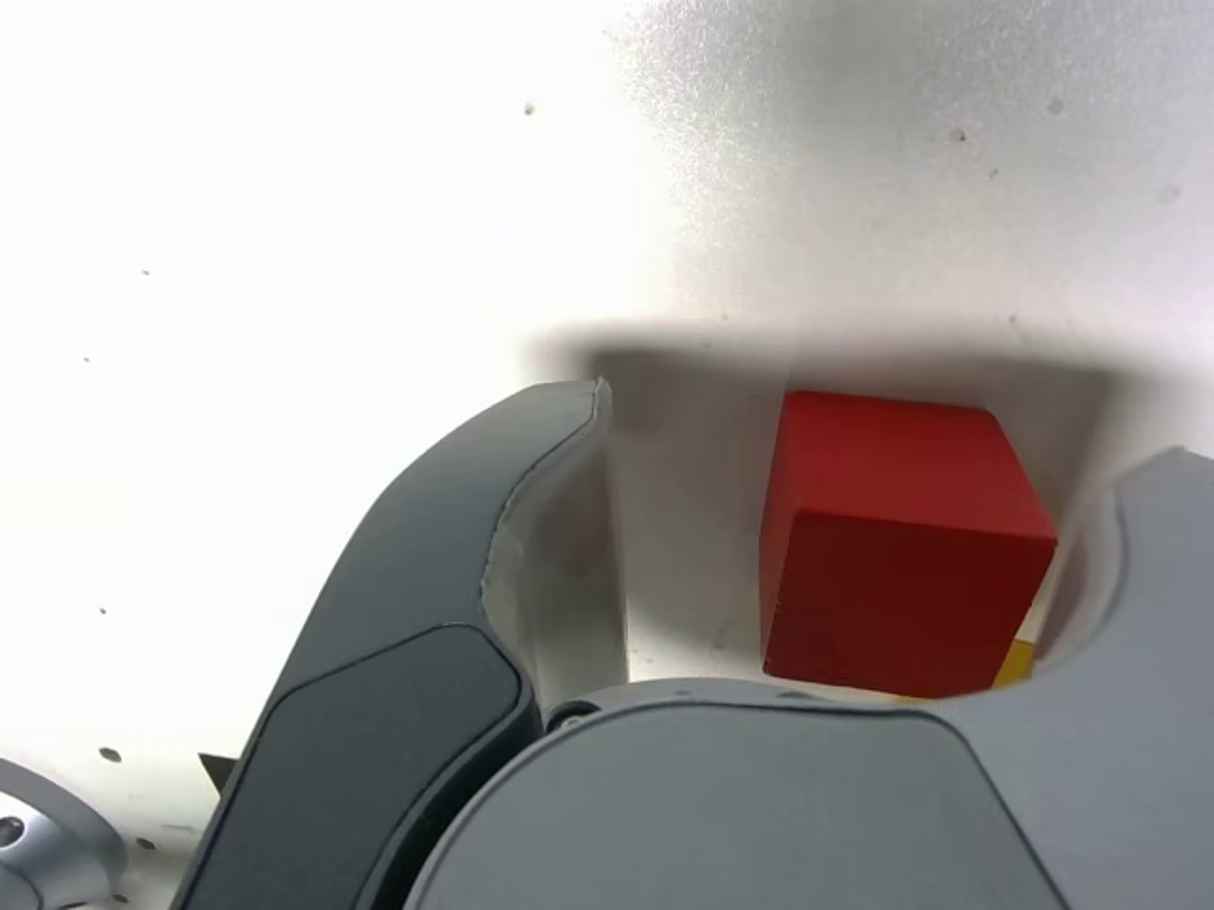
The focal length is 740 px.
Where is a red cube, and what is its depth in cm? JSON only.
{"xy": [907, 531], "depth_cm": 11.5}
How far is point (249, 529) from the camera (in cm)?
19.7
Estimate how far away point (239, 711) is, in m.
0.246
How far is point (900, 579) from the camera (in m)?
0.118
